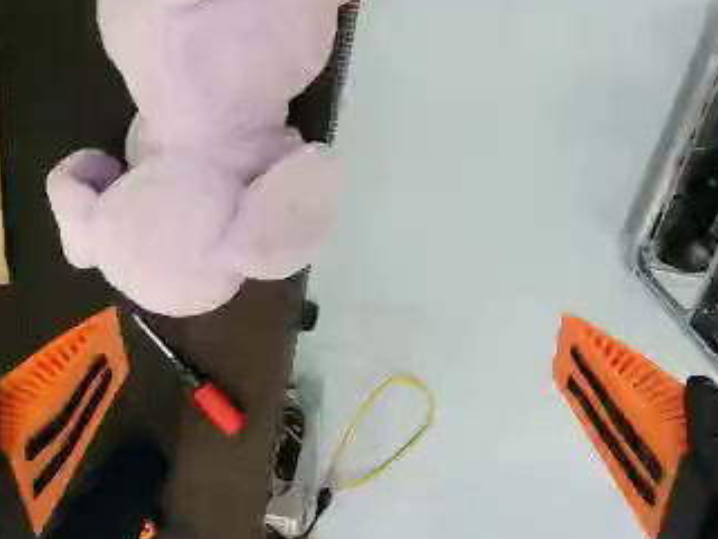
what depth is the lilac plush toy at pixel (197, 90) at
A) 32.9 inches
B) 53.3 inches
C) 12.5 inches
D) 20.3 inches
C
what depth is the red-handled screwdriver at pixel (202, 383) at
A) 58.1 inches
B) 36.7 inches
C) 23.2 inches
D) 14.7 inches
C
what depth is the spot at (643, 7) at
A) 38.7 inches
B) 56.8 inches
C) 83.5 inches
A
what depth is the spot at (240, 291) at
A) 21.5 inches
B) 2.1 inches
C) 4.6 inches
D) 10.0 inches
A
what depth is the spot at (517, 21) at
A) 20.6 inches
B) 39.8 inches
B
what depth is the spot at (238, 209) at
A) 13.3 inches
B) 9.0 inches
A
